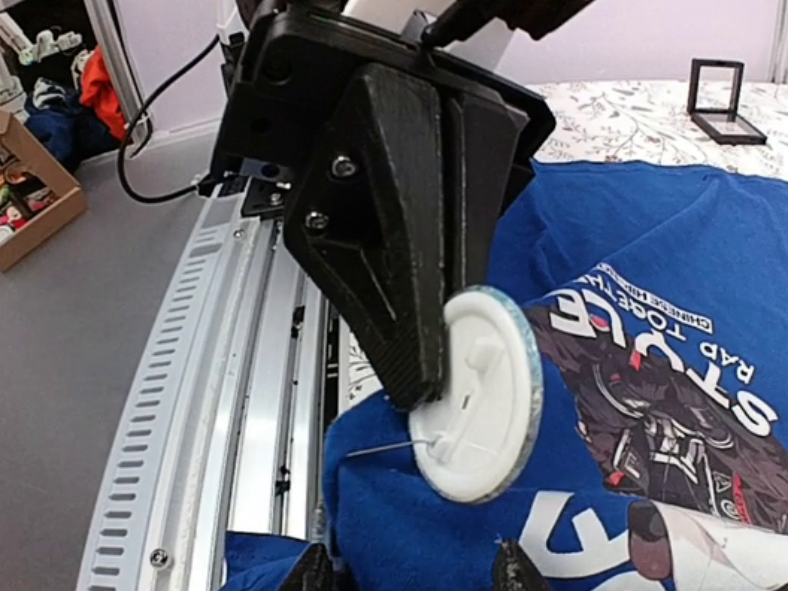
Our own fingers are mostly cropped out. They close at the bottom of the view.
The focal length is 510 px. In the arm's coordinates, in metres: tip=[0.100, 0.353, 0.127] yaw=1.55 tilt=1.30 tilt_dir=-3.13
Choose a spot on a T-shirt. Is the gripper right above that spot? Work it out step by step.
T-shirt: pixel (694, 308)
Where the gripper would land: (411, 565)
Error right in the image ~ 0.172 m
Error up in the image ~ 0.177 m
Image right, in the arm's axes = (cos(yaw), sin(yaw)) = (cos(1.55), sin(1.55)) = (0.021, 1.000)
Image up, in the arm's axes = (-sin(yaw), cos(yaw)) = (-1.000, 0.021)
Move = error right * image right + error up * image up = 0.172 * (0.021, 1.000) + 0.177 * (-1.000, 0.021) = (-0.173, 0.176) m
New position = tip + move = (0.100, 0.353) + (-0.173, 0.176) = (-0.073, 0.529) m
Distance to move = sqrt((-0.173)**2 + 0.176**2) = 0.247 m
Lined up (within 0.02 m)? 0.247 >= 0.02, so no
